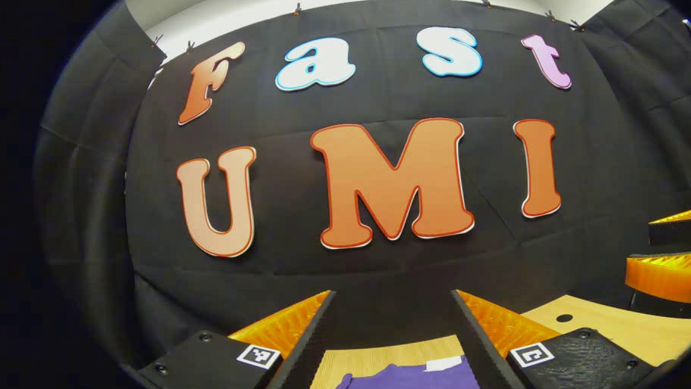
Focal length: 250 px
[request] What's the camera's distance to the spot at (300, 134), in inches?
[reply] 22.9 inches
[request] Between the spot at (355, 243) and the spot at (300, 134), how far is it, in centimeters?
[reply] 32.7 centimeters
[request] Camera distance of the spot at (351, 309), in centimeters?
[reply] 56.2 centimeters
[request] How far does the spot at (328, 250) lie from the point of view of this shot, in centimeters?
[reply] 55.9 centimeters
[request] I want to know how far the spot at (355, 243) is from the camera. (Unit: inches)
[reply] 21.5 inches
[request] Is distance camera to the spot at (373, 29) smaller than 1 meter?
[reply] Yes
